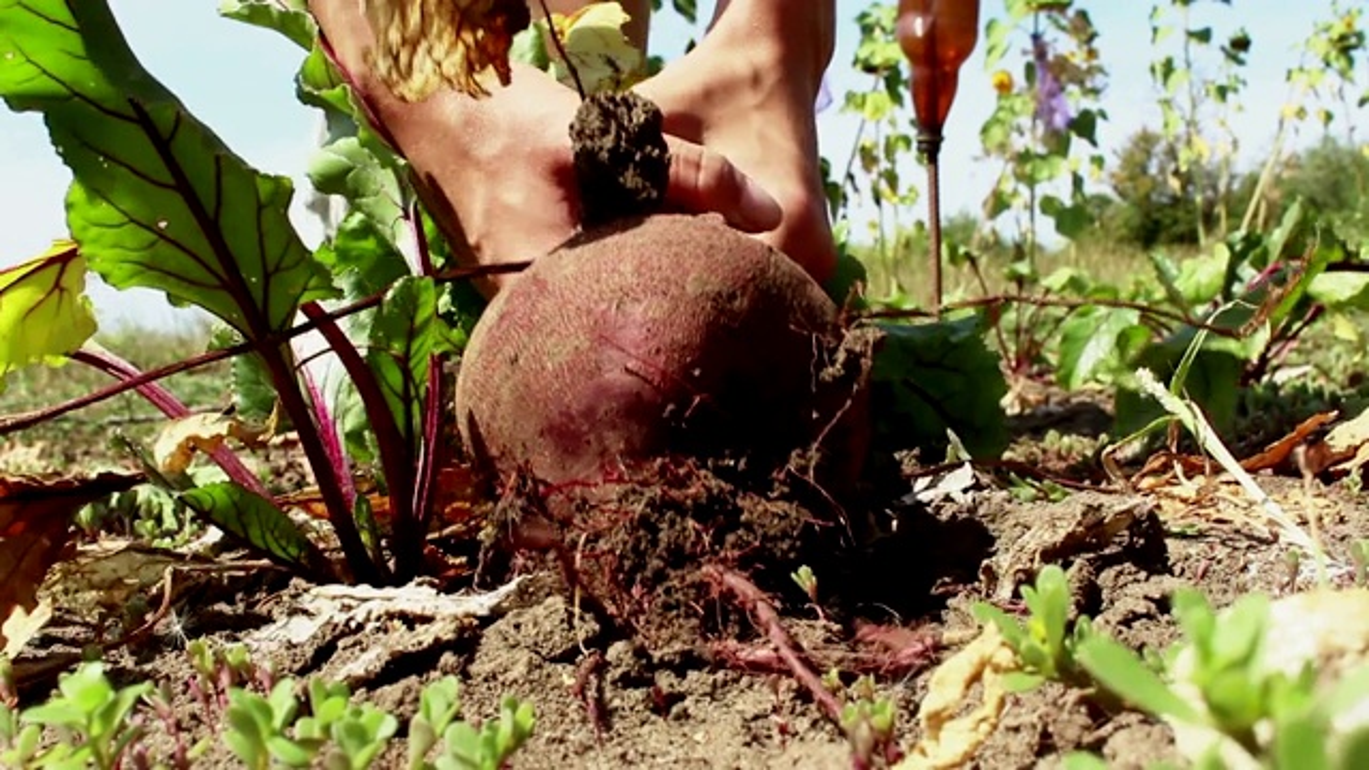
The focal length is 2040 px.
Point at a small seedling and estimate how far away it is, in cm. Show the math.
Location: (1042, 632)
Edge pixels: (1040, 572), (1051, 679)
Span in pixels = √((1051 − 1040)² + (679 − 572)²) = 108 px
Physical span ≈ 2.5 cm
Distance = focal length × physical span / span in pixels = 2040 × 2.5 / 108 = 47.2 cm
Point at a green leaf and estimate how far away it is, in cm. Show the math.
Location: (407, 349)
Edge pixels: (405, 439), (411, 276)
Span in pixels = √((411 − 405)² + (439 − 276)²) = 163 px
Physical span ≈ 5.5 cm
Distance = focal length × physical span / span in pixels = 2040 × 5.5 / 163 = 68.8 cm
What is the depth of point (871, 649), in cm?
59.6
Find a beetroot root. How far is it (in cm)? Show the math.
Location: (657, 356)
Edge pixels: (460, 373), (841, 339)
Span in pixels = √((841 − 460)² + (373 − 339)²) = 383 px
Physical span ≈ 12.1 cm
Distance = focal length × physical span / span in pixels = 2040 × 12.1 / 383 = 64.4 cm
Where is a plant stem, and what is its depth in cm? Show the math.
Location: (377, 422)
Edge pixels: (315, 302), (416, 535)
Span in pixels = √((416 − 315)² + (535 − 302)²) = 254 px
Physical span ≈ 8.5 cm
Distance = focal length × physical span / span in pixels = 2040 × 8.5 / 254 = 68.3 cm
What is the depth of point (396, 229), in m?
0.779
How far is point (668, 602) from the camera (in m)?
0.618
